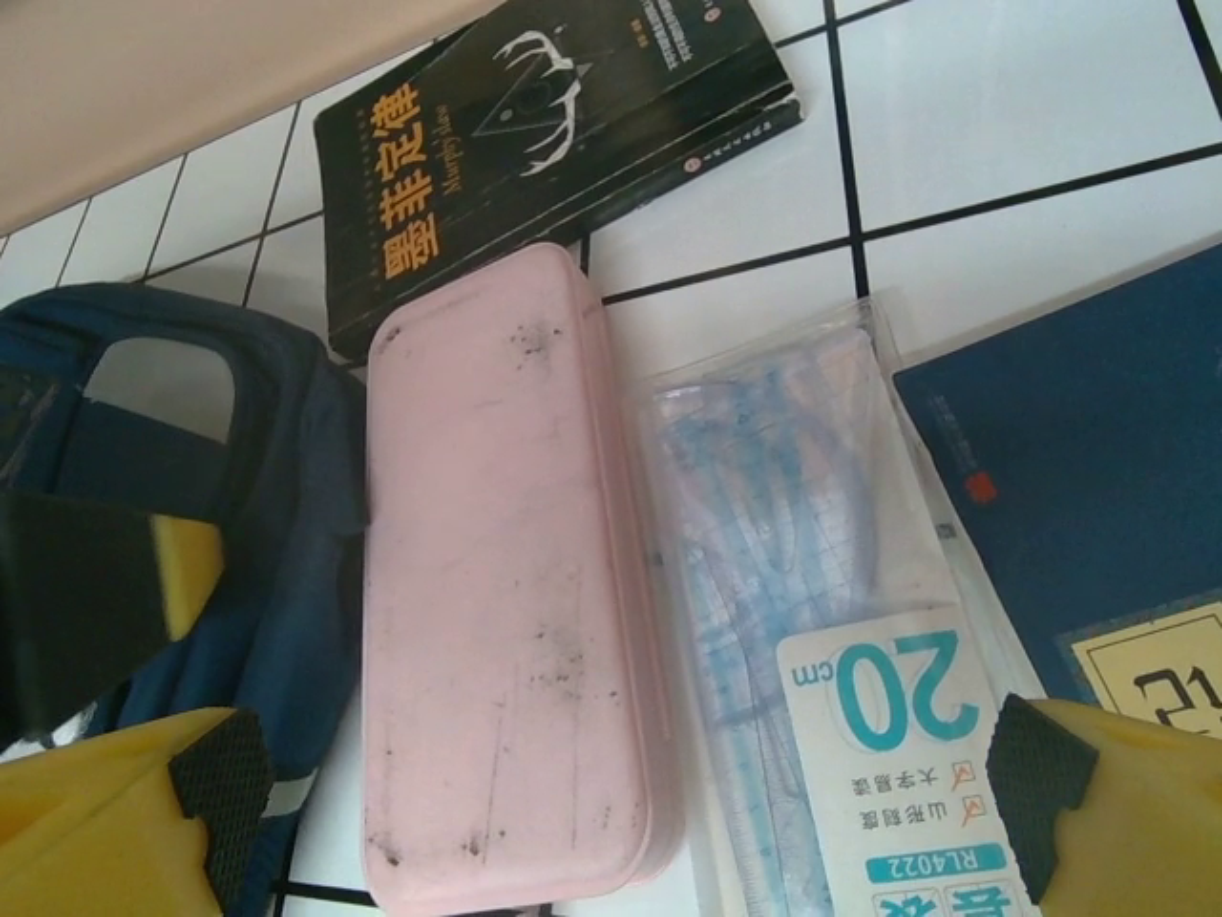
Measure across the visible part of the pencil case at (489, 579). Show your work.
True size ≈ 9.0 cm
Edge pixels: (365, 587), (649, 570)
Apparent size = √((649 − 365)² + (587 − 570)²) = 285 px
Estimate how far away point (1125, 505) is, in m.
0.173
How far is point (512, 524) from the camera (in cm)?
21.7
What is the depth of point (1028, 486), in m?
0.185
